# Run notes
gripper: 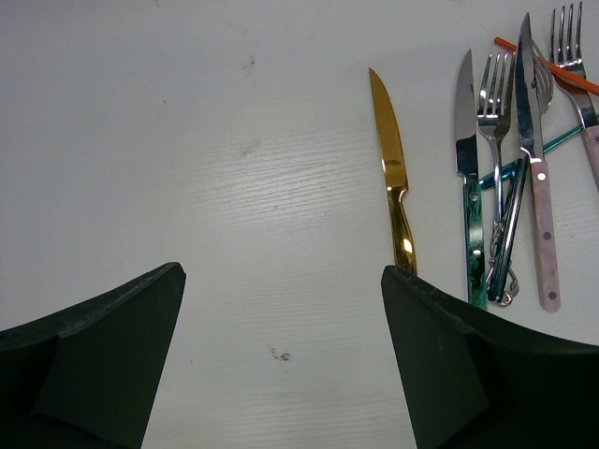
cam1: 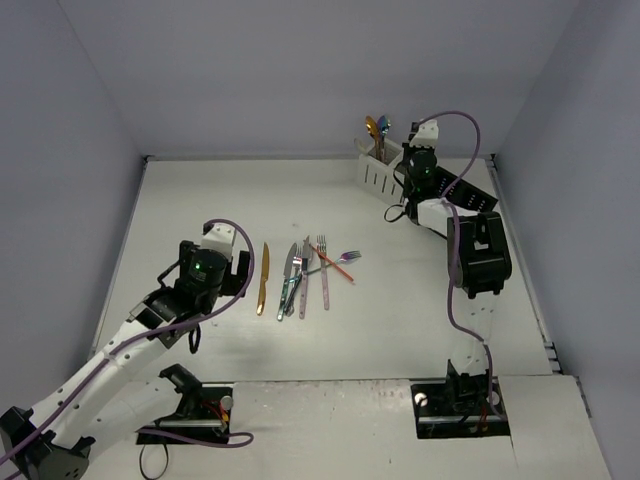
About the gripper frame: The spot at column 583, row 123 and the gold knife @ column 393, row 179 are 6.1 inches apart.
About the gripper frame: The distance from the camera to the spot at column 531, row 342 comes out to 2.8 inches.
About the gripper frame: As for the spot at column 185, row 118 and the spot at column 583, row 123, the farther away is the spot at column 185, row 118.
